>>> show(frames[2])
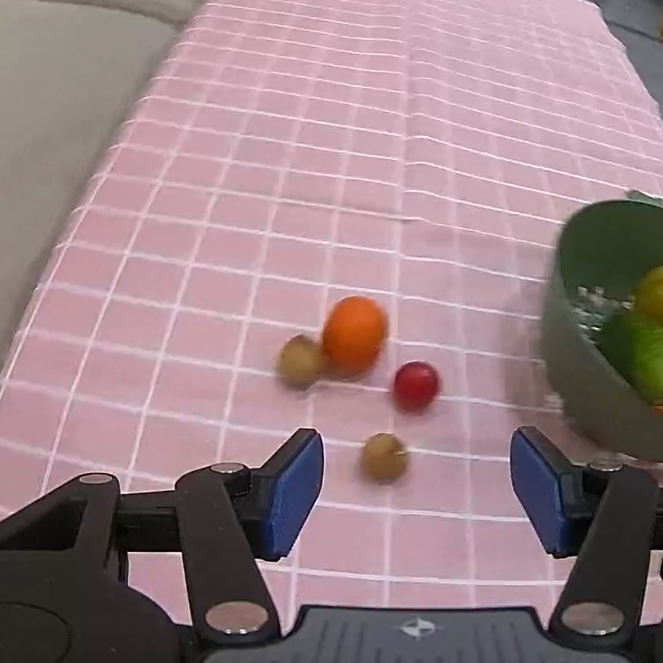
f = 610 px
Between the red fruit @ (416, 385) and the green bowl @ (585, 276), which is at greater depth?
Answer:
The green bowl
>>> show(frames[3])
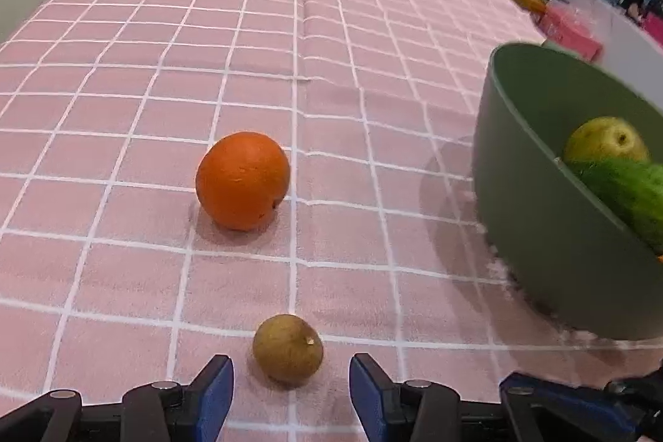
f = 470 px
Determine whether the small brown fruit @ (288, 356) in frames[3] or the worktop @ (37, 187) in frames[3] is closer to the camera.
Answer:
The small brown fruit
